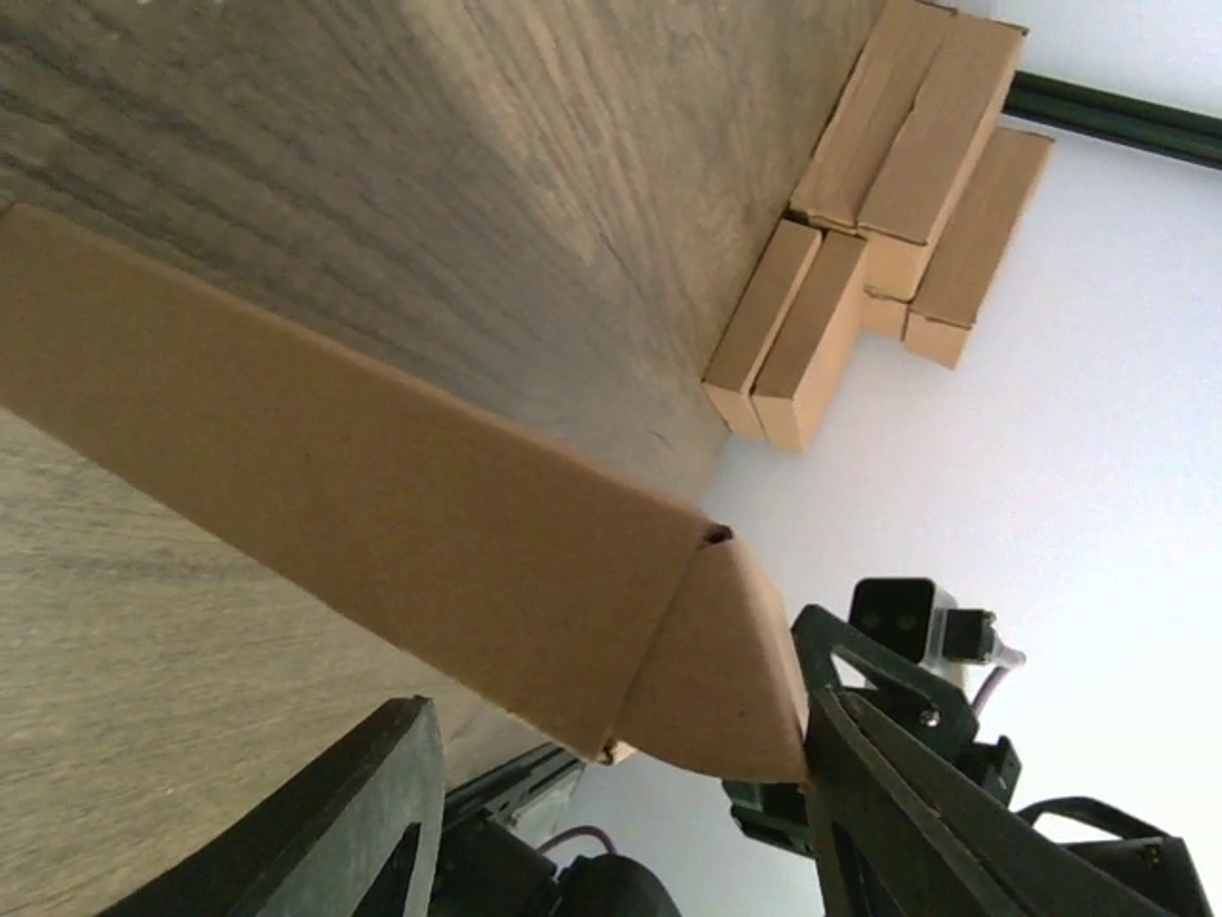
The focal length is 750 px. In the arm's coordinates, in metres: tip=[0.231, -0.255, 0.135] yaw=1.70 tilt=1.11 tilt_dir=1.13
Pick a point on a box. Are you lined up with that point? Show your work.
Box: at (604, 612)
Where the gripper would land if lowered straight down: (2, 369)
Offset right in the picture ≈ 0.007 m
Offset up in the picture ≈ 0.017 m (measured parallel to the ground, though from here the point appears below the landing spot)
Picture right, in the arm's axes = (cos(yaw), sin(yaw)) = (cos(1.70), sin(1.70)) = (-0.129, 0.992)
Picture up, in the arm's axes = (-sin(yaw), cos(yaw)) = (-0.992, -0.129)
Move = offset right × picture right + offset up × picture up = 0.007 × (-0.129, 0.992) + 0.017 × (-0.992, -0.129) = (-0.018, 0.005) m
Goal = tip + move = (0.231, -0.255) + (-0.018, 0.005) = (0.213, -0.250) m
Distance to move = √((-0.018)² + 0.005²) = 0.019 m
Lined up (within 0.02 m)? 0.019 < 0.02, so yes
